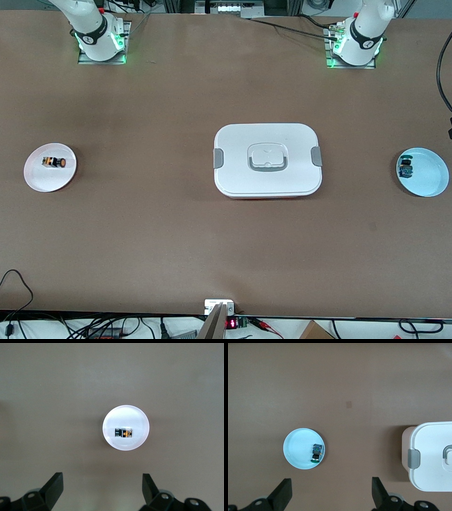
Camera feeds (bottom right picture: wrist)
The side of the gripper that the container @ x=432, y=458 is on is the right.
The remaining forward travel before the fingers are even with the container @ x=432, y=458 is 28cm.
